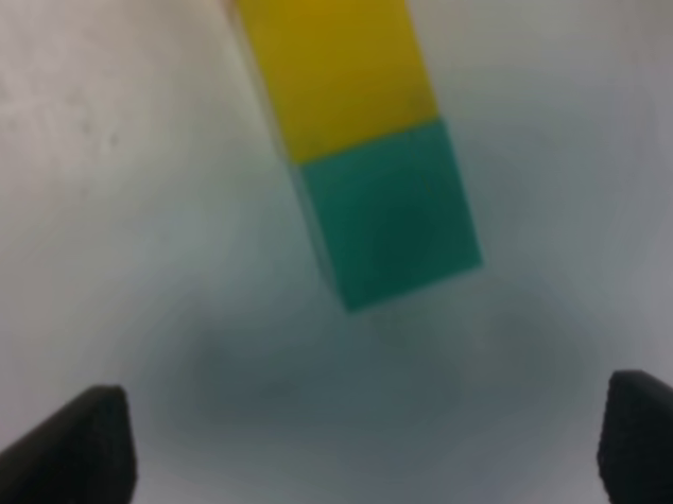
Next: the point at <522, 381> or the point at <41, 81>, which is closer to the camera?

point at <41, 81>

Please tell me the depth of the point at <480, 67> as seen from the camera. In inches, please. Number only.

8.1

What's the distance to the point at <186, 422> from the camera position, in inches? Number only.

7.8

Give me the range from the camera to the point at <149, 50>. In inches, please. Number only.

7.4

